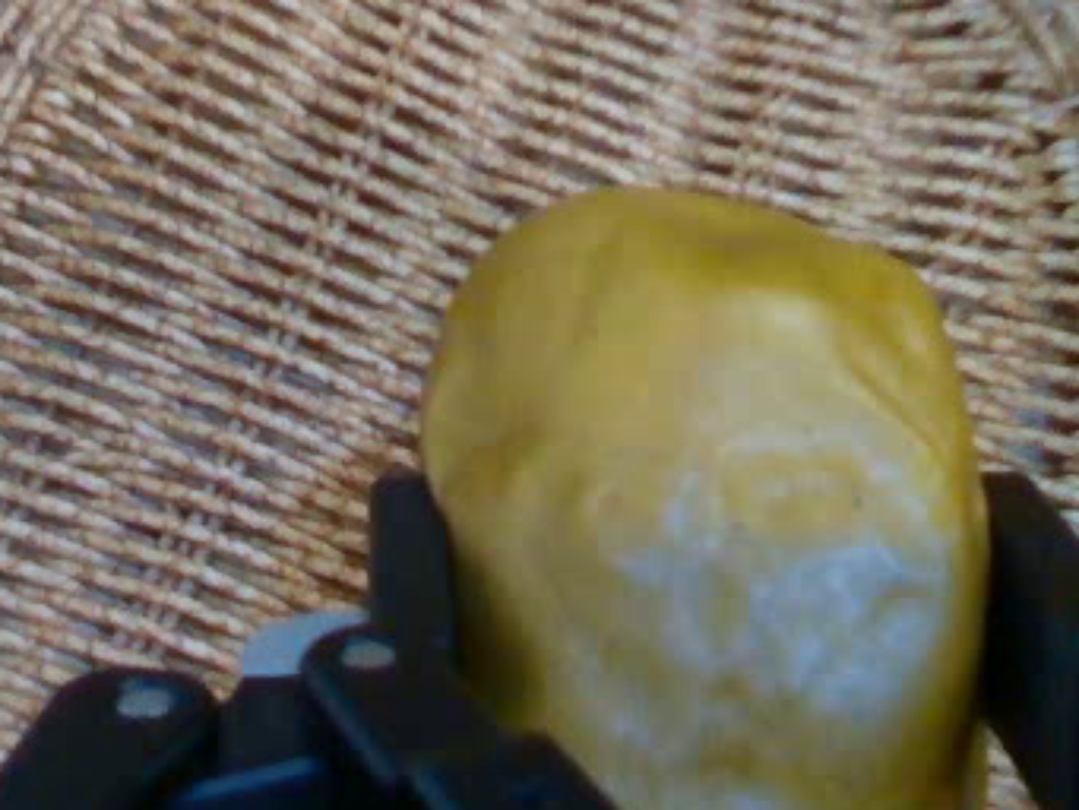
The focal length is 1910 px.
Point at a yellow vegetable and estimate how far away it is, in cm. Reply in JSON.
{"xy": [700, 463], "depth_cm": 15.9}
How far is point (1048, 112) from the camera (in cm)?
29.6
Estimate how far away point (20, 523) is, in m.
0.278
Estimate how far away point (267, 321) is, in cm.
29.0
